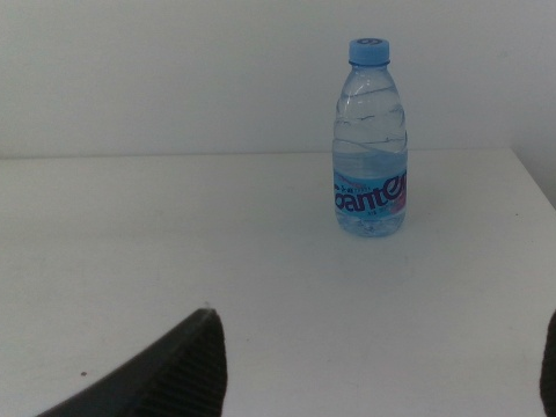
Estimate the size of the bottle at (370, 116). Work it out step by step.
Real size ~ 16.3 cm
Opposite edges: (370, 38), (370, 235)
Apparent size = 235 - 38 = 197 px
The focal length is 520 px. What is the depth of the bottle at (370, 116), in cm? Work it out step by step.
Depth = focal length * real size / apparent size = 520 * 16.3 / 197 = 43.0 cm
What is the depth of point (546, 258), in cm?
43.6
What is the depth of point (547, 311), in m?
0.378
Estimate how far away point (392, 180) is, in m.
0.435
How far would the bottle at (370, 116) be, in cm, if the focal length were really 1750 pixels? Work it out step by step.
Depth = focal length * real size / apparent size = 1750 * 16.3 / 197 = 144.8 cm
